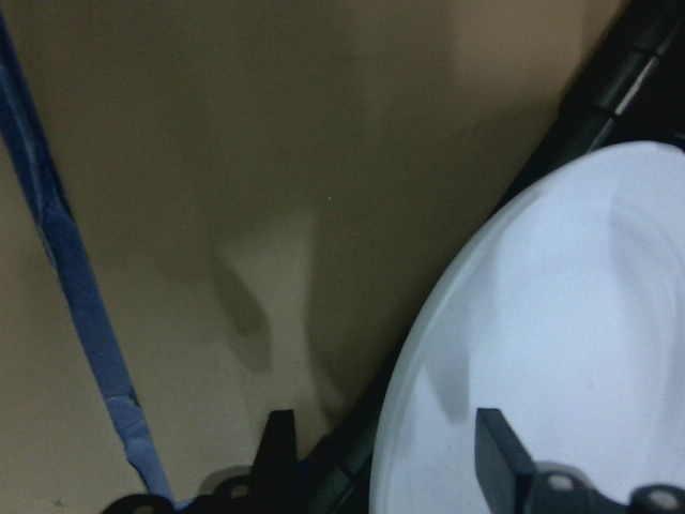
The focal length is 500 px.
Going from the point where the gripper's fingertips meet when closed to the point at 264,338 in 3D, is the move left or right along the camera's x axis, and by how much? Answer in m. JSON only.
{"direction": "left", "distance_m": 0.041}

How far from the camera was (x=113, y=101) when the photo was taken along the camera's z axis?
134 millimetres

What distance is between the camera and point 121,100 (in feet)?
0.44

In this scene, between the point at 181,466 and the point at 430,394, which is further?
the point at 181,466

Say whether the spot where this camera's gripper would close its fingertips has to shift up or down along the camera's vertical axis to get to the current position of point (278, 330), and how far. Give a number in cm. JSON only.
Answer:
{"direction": "up", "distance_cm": 3.2}

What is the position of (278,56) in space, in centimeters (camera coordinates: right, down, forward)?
(-1.9, -5.9, 14.4)

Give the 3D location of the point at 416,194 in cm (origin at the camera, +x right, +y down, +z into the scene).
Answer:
(2.5, -2.3, 17.4)

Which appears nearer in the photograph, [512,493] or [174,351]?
[512,493]

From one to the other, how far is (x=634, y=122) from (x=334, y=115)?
0.342 ft

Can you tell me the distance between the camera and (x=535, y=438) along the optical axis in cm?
19.4

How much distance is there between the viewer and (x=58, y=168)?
0.442 ft

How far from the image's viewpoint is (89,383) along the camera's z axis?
0.521 ft

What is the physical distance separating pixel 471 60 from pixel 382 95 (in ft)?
0.11

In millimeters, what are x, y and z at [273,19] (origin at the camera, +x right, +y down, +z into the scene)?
(-20, -68, 140)

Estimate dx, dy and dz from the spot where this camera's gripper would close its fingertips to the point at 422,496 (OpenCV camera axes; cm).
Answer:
(1.3, 2.0, 0.3)

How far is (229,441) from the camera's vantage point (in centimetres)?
18.4

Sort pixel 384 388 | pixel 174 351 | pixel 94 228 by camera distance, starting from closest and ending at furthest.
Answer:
pixel 94 228, pixel 174 351, pixel 384 388

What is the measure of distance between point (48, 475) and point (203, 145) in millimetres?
122

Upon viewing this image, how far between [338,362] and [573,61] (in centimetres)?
13.8

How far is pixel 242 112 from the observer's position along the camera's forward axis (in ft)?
0.48

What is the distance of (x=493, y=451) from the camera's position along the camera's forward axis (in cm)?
13.2

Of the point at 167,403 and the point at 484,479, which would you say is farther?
the point at 167,403

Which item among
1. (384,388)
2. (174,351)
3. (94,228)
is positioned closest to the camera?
(94,228)

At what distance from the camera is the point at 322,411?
192 mm

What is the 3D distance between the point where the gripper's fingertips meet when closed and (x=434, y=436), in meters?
0.02

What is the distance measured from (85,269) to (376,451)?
0.334ft

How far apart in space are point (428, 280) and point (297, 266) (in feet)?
0.17
